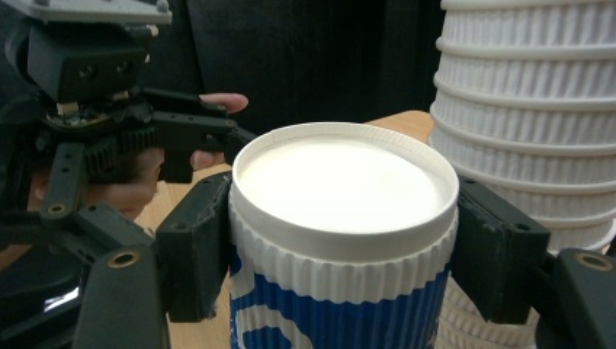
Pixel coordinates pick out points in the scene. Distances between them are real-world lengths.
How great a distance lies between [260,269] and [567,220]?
116 mm

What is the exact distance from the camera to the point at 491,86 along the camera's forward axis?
0.361 ft

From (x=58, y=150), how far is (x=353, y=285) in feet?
0.479

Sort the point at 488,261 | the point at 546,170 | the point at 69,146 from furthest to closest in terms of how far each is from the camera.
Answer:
the point at 69,146 → the point at 546,170 → the point at 488,261

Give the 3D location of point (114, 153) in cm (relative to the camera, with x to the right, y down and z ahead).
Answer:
(-10.1, -1.1, 16.3)

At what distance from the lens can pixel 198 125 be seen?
0.185 m

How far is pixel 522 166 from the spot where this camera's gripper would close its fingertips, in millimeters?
69

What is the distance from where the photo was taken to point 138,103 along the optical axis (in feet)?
0.575

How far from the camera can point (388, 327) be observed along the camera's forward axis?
0.219 feet

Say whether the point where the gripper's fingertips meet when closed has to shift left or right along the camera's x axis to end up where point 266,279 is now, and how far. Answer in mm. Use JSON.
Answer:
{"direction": "left", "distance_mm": 18}

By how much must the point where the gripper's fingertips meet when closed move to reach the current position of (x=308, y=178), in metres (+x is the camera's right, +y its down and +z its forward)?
(-0.009, -0.006, -0.032)

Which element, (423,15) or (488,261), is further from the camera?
(423,15)

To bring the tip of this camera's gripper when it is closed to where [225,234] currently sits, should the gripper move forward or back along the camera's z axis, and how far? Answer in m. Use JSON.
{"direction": "back", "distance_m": 0.032}

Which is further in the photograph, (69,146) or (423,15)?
(423,15)

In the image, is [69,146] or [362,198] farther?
[69,146]

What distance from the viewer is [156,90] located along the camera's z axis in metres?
0.197

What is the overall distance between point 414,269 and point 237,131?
6.04 inches

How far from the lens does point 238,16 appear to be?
1.126 m

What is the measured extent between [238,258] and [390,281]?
0.113 feet

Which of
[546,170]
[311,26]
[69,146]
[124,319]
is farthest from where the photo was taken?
[311,26]

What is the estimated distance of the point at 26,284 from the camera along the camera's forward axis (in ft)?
1.120

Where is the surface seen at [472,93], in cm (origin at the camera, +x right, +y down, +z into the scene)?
(6.0, -2.9, 11.3)

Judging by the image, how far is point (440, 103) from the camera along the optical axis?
133 millimetres

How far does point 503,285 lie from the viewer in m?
0.069

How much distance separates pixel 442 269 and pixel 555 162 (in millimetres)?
71

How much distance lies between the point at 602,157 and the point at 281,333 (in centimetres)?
11.9

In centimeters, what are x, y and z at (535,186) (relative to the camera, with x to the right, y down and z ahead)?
(8.2, 0.5, 11.2)
